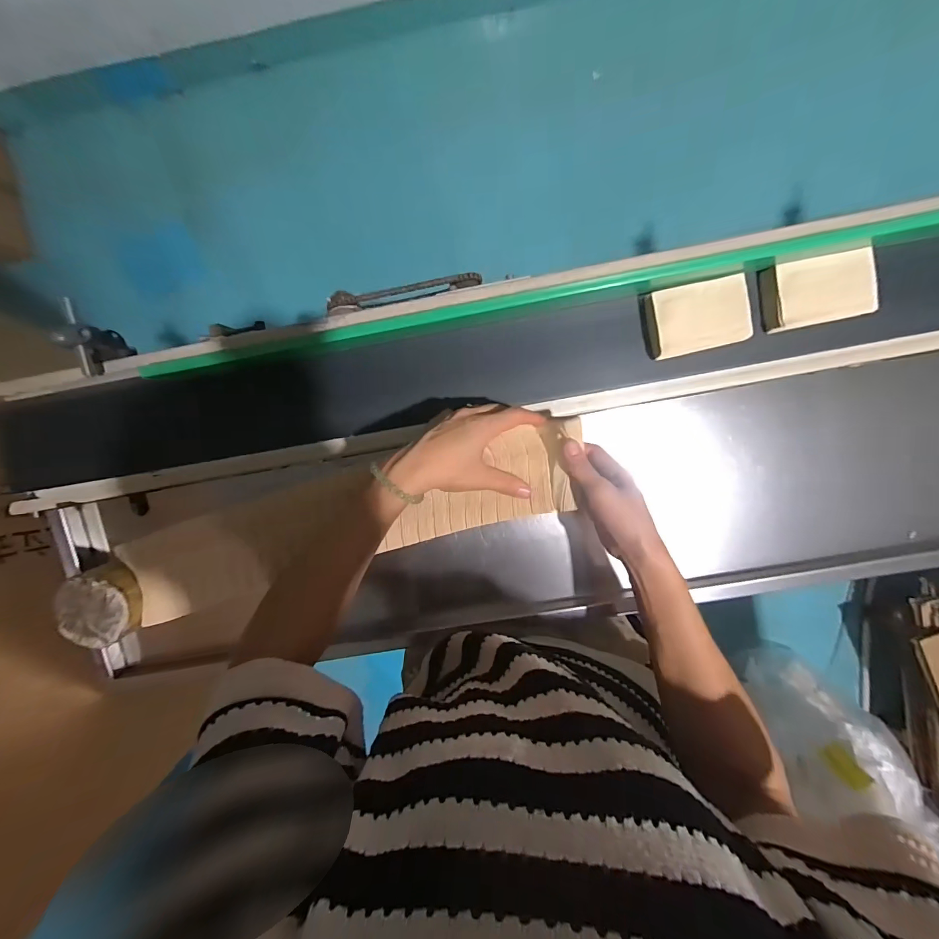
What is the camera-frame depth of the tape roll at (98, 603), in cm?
43.0
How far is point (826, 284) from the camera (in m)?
0.42
